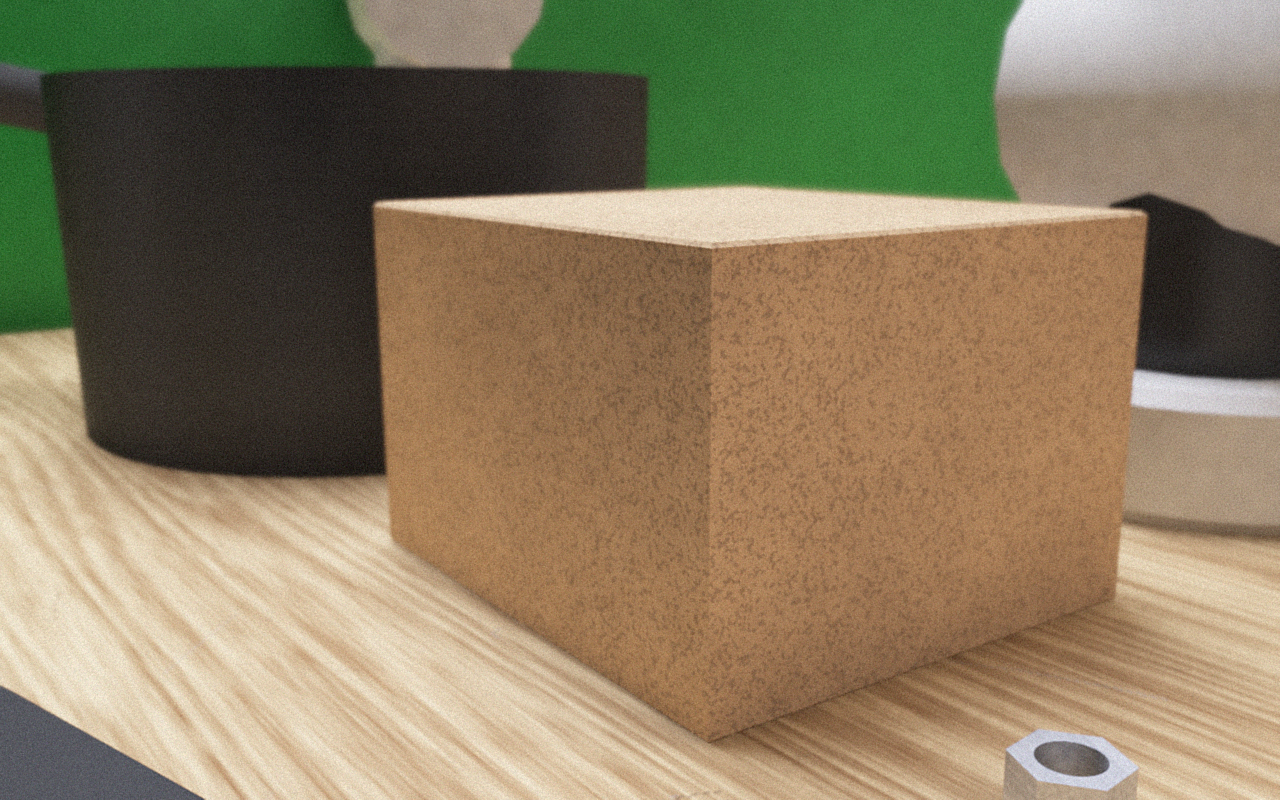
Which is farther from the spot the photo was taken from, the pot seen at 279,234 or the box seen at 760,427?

pot

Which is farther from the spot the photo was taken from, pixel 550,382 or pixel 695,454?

pixel 550,382

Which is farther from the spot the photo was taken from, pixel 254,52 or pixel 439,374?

pixel 254,52

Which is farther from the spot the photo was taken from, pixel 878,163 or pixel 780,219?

pixel 878,163

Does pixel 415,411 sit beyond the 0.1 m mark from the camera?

Yes

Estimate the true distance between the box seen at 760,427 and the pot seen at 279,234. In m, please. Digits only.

0.193

